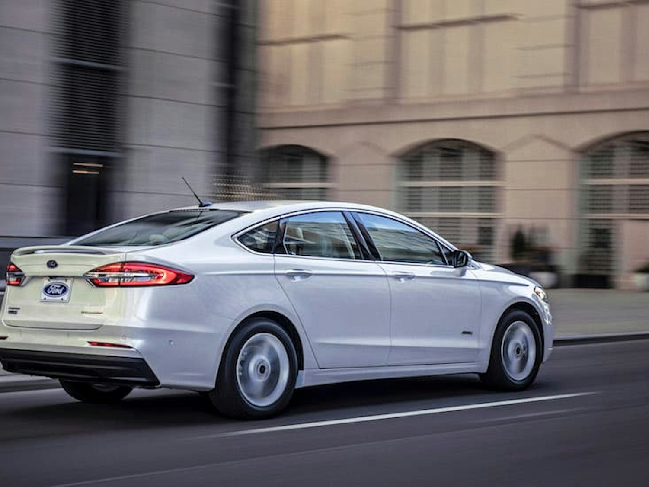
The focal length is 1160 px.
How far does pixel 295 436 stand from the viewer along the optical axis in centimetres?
726

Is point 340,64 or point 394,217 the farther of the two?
point 340,64

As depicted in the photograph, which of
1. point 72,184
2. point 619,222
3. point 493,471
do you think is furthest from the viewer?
point 619,222

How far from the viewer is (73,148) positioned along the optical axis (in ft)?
65.9

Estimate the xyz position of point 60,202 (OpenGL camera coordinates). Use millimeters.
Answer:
(-4555, 706, -19965)

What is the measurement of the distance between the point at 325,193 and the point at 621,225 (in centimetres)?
1120

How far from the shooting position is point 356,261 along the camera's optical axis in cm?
854

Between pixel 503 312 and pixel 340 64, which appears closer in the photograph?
pixel 503 312

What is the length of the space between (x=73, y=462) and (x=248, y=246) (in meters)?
2.16

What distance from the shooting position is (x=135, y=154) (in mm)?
20869

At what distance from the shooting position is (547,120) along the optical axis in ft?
123

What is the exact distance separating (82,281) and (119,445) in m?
1.11

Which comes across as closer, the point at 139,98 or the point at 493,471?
the point at 493,471

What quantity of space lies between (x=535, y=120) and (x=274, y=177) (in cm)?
1120

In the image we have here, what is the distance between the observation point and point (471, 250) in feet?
118

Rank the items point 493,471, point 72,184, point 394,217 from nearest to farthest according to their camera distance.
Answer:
point 493,471
point 394,217
point 72,184

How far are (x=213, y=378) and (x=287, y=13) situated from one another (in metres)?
37.7

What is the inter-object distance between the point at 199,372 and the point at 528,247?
30502 mm

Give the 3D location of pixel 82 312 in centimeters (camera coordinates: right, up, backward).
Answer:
(-151, -43, -722)

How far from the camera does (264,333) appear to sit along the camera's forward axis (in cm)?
776

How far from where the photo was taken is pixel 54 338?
7357 mm

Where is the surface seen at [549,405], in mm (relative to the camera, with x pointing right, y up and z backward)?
(1716, -1238, -8955)

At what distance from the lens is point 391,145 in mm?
40871
